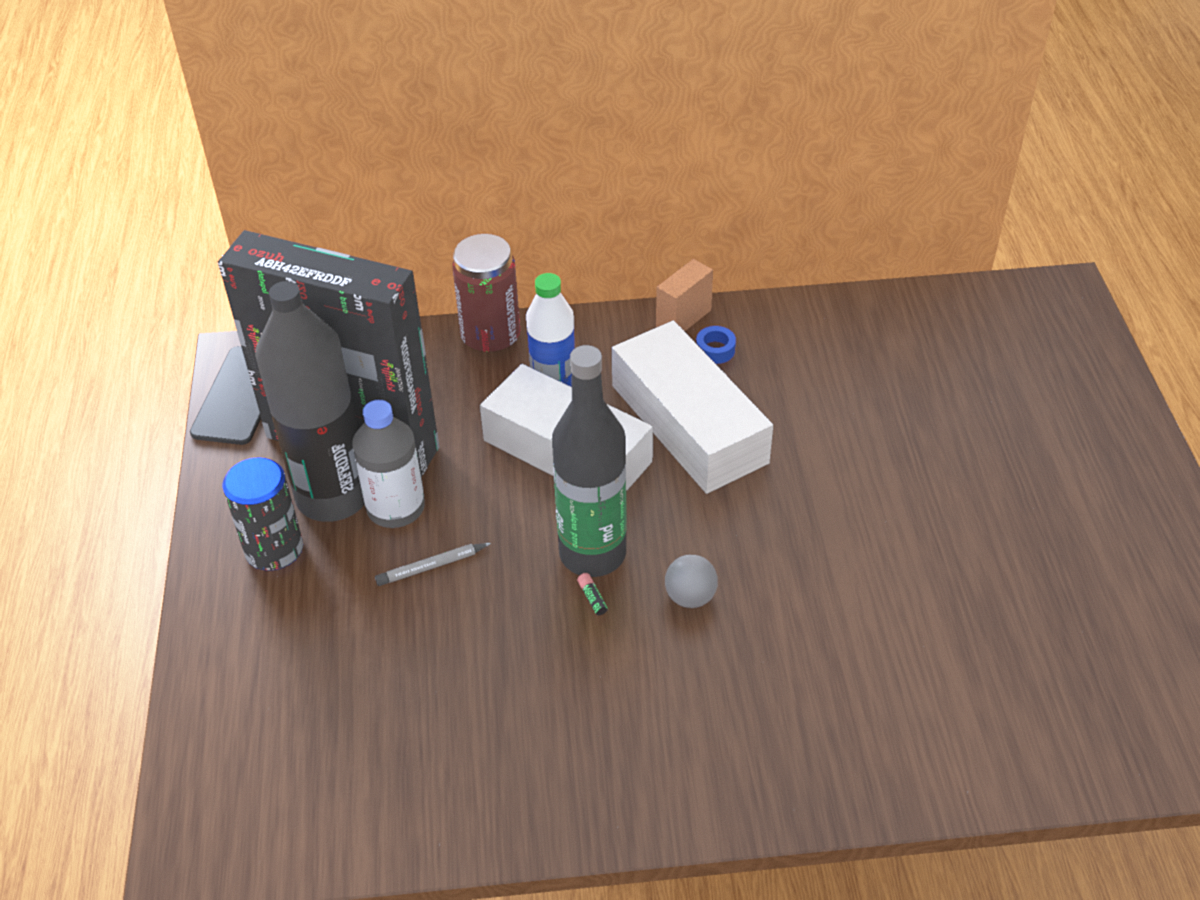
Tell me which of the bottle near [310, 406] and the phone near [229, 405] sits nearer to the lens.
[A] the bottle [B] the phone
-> A
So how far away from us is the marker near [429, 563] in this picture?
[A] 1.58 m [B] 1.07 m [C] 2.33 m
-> A
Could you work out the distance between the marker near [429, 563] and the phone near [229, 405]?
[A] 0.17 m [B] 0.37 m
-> B
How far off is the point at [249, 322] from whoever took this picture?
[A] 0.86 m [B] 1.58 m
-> B
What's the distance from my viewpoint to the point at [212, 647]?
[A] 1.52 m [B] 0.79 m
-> A
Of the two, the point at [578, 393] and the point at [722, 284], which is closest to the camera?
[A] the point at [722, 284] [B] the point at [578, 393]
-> B
